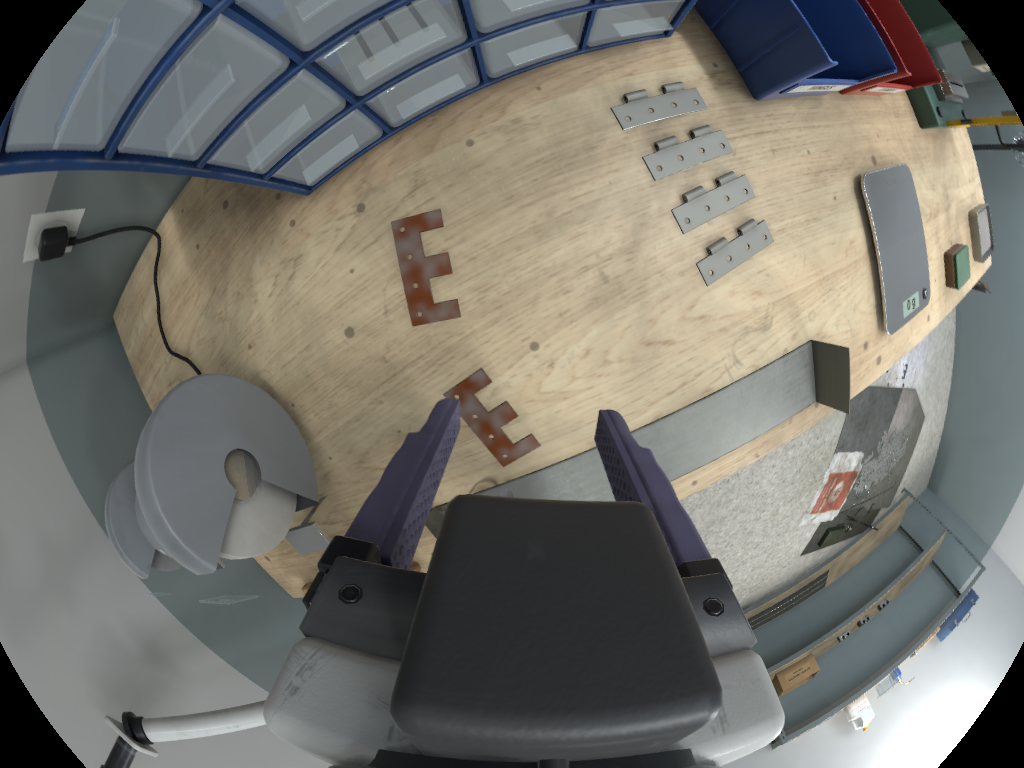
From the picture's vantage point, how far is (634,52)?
0.205 m

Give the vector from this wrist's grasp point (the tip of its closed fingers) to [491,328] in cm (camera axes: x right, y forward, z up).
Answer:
(-2.7, 14.0, 6.7)

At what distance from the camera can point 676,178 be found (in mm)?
251

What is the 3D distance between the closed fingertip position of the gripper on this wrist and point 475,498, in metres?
0.121

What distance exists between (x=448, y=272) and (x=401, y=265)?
1.75 inches

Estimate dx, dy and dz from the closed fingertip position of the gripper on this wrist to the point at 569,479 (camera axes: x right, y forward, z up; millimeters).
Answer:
(53, 190, -85)

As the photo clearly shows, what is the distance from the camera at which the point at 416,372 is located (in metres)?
0.324

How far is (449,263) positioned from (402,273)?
0.146 ft

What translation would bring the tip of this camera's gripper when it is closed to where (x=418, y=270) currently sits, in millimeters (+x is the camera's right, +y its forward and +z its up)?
(-91, 121, 119)

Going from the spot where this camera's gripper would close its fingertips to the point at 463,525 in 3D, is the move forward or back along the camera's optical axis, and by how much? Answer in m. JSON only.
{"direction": "back", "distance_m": 0.126}

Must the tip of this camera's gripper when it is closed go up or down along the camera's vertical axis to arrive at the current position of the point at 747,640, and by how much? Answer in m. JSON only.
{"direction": "down", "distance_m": 0.028}

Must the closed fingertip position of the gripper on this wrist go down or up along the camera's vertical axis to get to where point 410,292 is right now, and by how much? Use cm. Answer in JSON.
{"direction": "up", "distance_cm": 10.0}

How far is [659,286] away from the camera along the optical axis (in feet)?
0.941

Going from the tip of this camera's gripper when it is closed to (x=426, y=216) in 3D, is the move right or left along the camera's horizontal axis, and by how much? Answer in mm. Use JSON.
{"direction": "left", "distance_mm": 83}

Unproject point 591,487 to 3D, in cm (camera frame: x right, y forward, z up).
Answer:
(8.7, 36.1, -11.4)

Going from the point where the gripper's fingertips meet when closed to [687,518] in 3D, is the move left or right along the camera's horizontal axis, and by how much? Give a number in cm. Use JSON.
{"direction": "right", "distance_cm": 4.4}

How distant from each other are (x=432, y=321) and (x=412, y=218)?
0.315ft

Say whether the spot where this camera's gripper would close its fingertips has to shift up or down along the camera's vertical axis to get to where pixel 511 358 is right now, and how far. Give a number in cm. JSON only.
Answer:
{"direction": "up", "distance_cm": 4.1}

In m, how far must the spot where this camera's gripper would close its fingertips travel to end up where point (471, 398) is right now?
0.168

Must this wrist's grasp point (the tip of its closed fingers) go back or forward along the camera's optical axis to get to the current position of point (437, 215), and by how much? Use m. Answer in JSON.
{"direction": "forward", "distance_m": 0.104}
